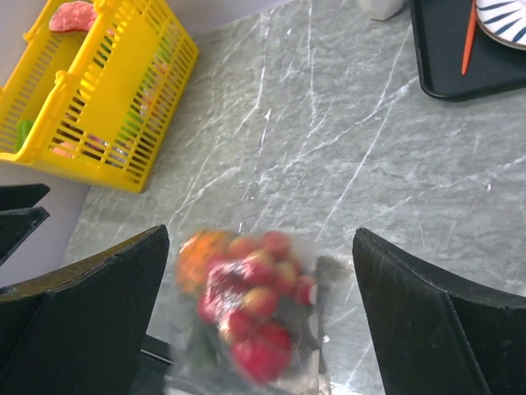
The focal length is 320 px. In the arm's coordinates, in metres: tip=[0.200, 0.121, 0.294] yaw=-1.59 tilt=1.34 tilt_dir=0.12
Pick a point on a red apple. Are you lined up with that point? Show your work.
Red apple: at (261, 357)
Going straight down, the gripper lands at: (392, 299)
Offset right in the picture ~ -0.135 m
Offset up in the picture ~ -0.062 m
Picture right, in the arm's axes = (cos(yaw), sin(yaw)) = (cos(-1.59), sin(-1.59)) = (-0.019, -1.000)
Picture up, in the arm's axes = (-sin(yaw), cos(yaw)) = (1.000, -0.019)
Move = offset right * picture right + offset up * picture up = -0.135 * (-0.019, -1.000) + (-0.062) * (1.000, -0.019) = (-0.059, 0.136) m
Target = tip + move = (0.200, 0.121) + (-0.059, 0.136) = (0.141, 0.257) m
Distance to move = sqrt((-0.059)**2 + 0.136**2) = 0.148 m
Lined up (within 0.02 m)? 0.148 >= 0.02, so no
